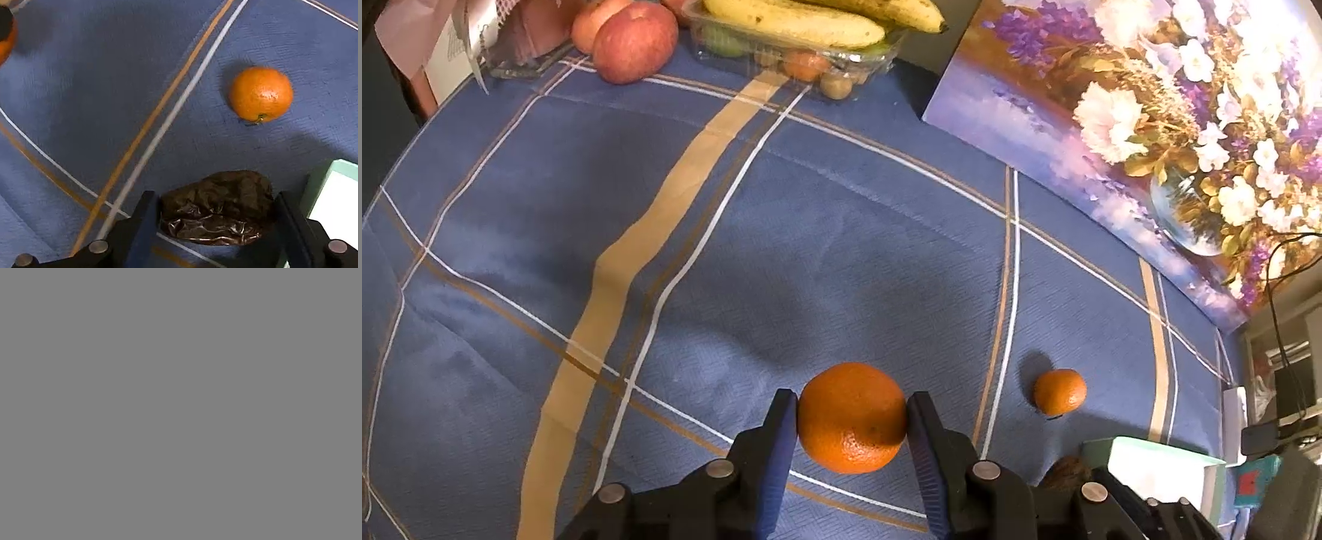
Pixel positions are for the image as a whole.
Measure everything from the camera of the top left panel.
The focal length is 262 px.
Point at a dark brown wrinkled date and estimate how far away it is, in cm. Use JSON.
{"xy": [216, 210], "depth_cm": 11.3}
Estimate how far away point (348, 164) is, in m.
0.120
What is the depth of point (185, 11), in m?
0.187
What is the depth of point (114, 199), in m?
0.133
